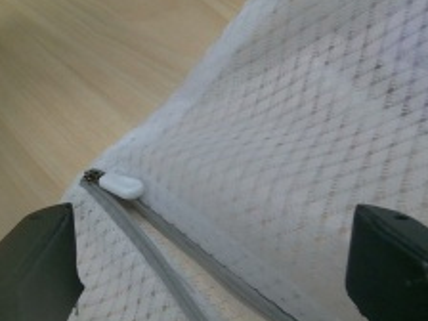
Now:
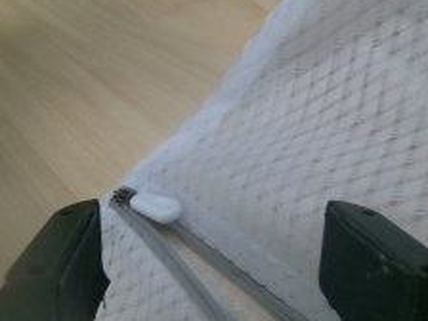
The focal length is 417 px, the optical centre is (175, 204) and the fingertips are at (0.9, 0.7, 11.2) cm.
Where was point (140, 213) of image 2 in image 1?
[107, 190]
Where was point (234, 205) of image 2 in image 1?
[190, 187]
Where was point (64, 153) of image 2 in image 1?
[40, 139]
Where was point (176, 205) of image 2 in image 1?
[139, 184]
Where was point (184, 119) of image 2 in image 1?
[151, 112]
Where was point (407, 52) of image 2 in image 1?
[339, 63]
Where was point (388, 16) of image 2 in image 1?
[325, 32]
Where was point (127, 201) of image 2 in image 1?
[95, 180]
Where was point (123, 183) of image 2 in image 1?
[93, 165]
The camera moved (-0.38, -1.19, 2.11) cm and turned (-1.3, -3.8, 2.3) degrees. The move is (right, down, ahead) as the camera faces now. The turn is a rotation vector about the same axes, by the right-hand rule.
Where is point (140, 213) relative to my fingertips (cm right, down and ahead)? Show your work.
In image 1: (107, 190)
Lens distortion: small
Without the rotation = (107, 190) rotated by (1.3, 3.8, -2.3) degrees = (134, 183)
Shift in y = 183 − 213 = -30 px
Pixels from centre = 183 − 204 = -21 px
Depth = (focal length × move down − pixels from centre × move ahead) ÷ shift = (417 × (-1.19) − (-21) × 2.11) ÷ (-30) = (-496.23 − (-44.31)) ÷ (-30) = -451.92 ÷ (-30) = 15.1 cm
Right of the camera = (x − centre x) × depth ÷ focal length = (140 − 175) × 15.1 ÷ 417 = -1.3 cm
Down from the camera = (y − centre y) × depth ÷ focal length = (213 − 204) × 15.1 ÷ 417 = 0.3 cm
From the fingertips = (right, down, depth) − fingertips = (-1.3, 0.3, 15.1) − (0.9, 0.7, 11.2) = (-2.2, -0.4, 3.9) cm
Would the fingertips close on that exact spot? no
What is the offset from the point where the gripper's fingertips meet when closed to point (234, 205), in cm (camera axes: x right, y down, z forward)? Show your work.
In image 1: (190, 187)
Lens distortion: small
Without the rotation = (190, 187) rotated by (1.3, 3.8, -2.3) degrees = (217, 176)
Shift in y = 176 − 205 = -29 px
Pixels from centre = 176 − 204 = -28 px
Depth = (focal length × move down − pixels from centre × move ahead) ÷ shift = (417 × (-1.19) − (-28) × 2.11) ÷ (-29) = (-496.23 − (-59.08)) ÷ (-29) = -437.15 ÷ (-29) = 15.1 cm
Right of the camera = (x − centre x) × depth ÷ focal length = (234 − 175) × 15.1 ÷ 417 = 2.1 cm
Down from the camera = (y − centre y) × depth ÷ focal length = (205 − 204) × 15.1 ÷ 417 = 0.0 cm
From the fingertips = (right, down, depth) − fingertips = (2.1, 0.0, 15.1) − (0.9, 0.7, 11.2) = (1.2, -0.7, 3.9) cm
Would the fingertips close on that exact spot? no
